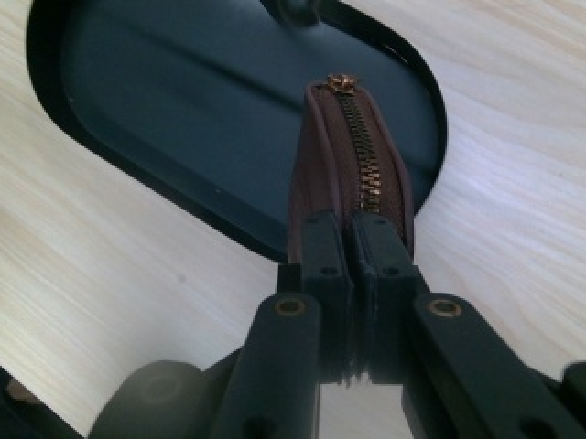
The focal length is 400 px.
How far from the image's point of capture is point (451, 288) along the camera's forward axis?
240 millimetres

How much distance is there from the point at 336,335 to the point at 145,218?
237 mm

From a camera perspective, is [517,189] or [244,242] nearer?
[517,189]

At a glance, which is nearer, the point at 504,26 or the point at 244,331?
the point at 504,26

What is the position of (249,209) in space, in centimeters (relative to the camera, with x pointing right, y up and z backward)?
(-2.8, 0.7, -26.8)

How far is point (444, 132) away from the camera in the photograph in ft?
0.777

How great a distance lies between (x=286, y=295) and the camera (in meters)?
0.078

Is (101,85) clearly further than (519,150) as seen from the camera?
Yes

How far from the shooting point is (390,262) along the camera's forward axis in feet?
0.278

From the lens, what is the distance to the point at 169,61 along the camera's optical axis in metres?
0.280

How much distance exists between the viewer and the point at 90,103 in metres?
0.298

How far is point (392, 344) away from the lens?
0.082 meters

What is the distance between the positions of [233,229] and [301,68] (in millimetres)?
115

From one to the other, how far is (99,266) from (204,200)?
9.7cm

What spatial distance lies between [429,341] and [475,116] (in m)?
0.207

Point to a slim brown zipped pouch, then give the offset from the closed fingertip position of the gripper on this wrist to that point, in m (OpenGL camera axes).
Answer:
(350, 156), offset (0.009, 0.030, -0.035)

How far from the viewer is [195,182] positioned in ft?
0.912

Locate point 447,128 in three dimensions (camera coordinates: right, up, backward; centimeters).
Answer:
(9.4, 5.5, -23.8)
